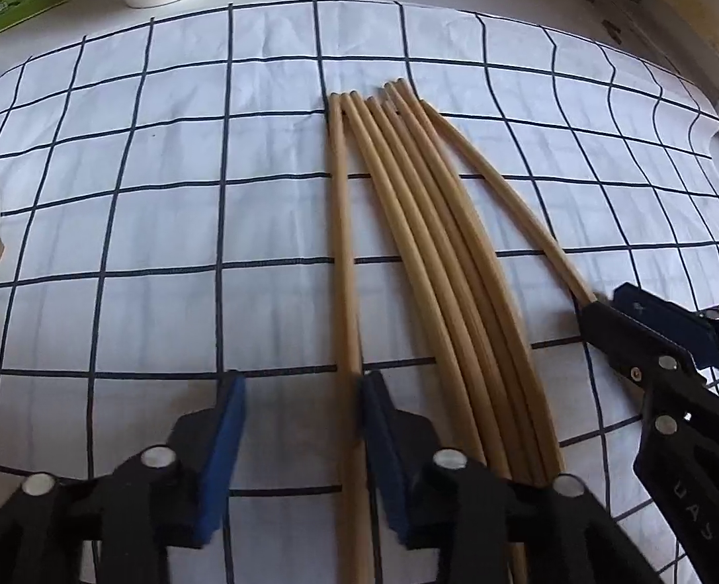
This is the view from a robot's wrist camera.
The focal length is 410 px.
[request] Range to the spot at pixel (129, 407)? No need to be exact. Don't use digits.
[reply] one hundred sixteen millimetres
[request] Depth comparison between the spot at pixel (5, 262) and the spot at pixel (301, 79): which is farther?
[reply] the spot at pixel (301, 79)
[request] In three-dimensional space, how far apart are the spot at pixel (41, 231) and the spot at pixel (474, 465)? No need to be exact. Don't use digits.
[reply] one hundred eighty-four millimetres
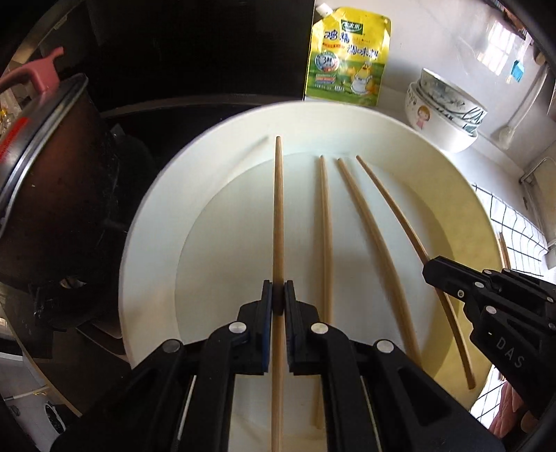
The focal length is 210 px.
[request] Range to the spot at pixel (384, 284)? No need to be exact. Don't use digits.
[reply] one hundred fifty-five millimetres
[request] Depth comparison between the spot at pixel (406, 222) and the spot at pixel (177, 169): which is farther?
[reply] the spot at pixel (406, 222)
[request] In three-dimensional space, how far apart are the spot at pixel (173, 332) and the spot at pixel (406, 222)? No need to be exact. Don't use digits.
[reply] two hundred eighteen millimetres
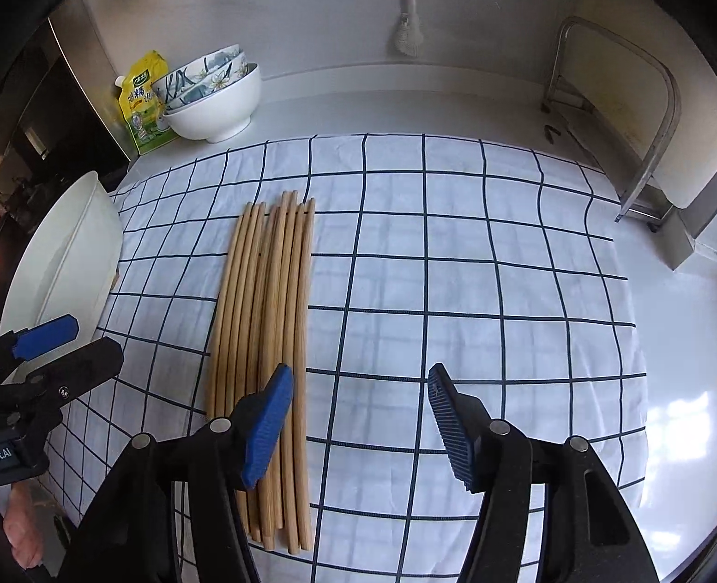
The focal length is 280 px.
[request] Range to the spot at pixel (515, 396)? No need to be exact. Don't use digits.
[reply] one hundred thirty-four millimetres
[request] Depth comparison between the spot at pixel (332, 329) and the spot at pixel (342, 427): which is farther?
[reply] the spot at pixel (332, 329)
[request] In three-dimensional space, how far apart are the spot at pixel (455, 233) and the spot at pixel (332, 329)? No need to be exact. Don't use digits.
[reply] one hundred seven millimetres
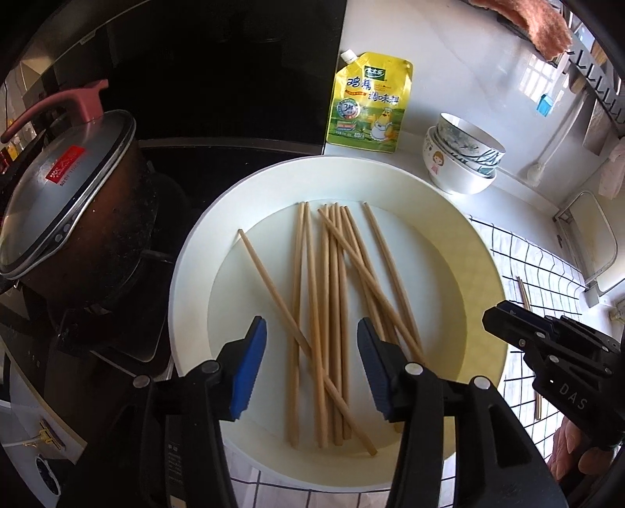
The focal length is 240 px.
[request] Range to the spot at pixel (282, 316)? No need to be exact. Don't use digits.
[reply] two hundred five millimetres
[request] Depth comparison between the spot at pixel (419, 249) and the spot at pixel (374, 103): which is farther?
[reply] the spot at pixel (374, 103)
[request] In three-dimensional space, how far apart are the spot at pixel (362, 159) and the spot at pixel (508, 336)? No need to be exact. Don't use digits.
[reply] two hundred thirteen millimetres
